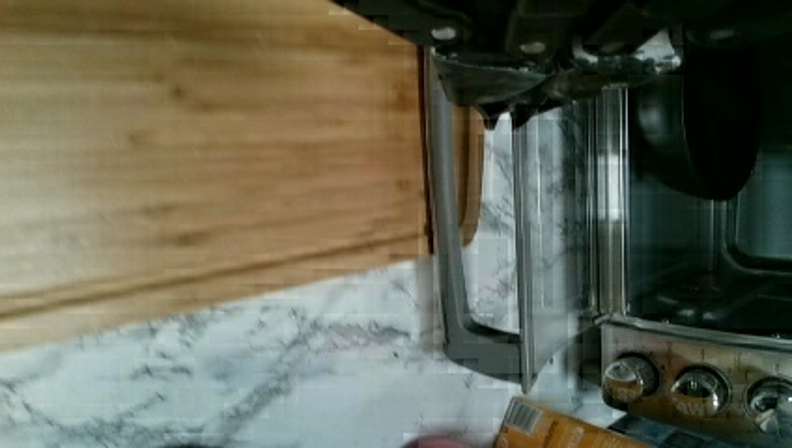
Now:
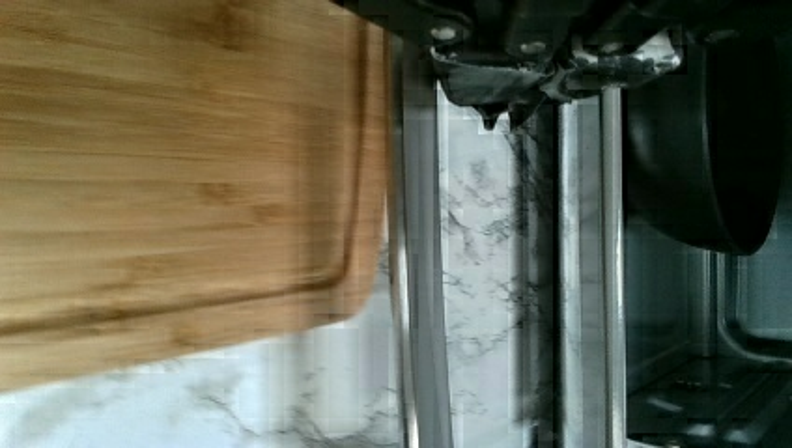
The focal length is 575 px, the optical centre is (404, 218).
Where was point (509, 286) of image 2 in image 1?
[563, 225]
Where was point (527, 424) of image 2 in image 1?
[576, 313]
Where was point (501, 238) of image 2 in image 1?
[557, 193]
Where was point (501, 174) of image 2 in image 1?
[556, 151]
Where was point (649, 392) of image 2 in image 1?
[659, 293]
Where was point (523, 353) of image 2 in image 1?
[573, 268]
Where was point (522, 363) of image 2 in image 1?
[572, 274]
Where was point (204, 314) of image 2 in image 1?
[409, 244]
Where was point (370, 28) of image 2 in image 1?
hidden
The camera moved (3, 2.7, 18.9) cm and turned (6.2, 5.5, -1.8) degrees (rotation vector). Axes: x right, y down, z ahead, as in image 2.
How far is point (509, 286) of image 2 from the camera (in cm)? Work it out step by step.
Same point in image 1: (563, 225)
Lens distortion: small
Corrected for the turn = (563, 225) rotated by (-6.2, -5.5, 1.8) degrees = (505, 291)
Parallax in y = 291 − 286 = 5 px, too small to triangulate
Depth ≈ 33.8 cm
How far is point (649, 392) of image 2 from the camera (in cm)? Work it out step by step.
Same point in image 1: (659, 293)
Lens distortion: small
Corrected for the turn = (659, 293) rotated by (-6.2, -5.5, 1.8) degrees = (597, 361)
Parallax in x = 597 − 649 = -52 px
Pixels from centre = 597 − 404 = 193 px
Depth = (focal length × move right − pixels from centre × move ahead) / parallax = (575 × 3 − 193 × 18.9) / (-52) = (1725 − 3647.7) / (-52) = -1922.7 / (-52) = 37.0 cm
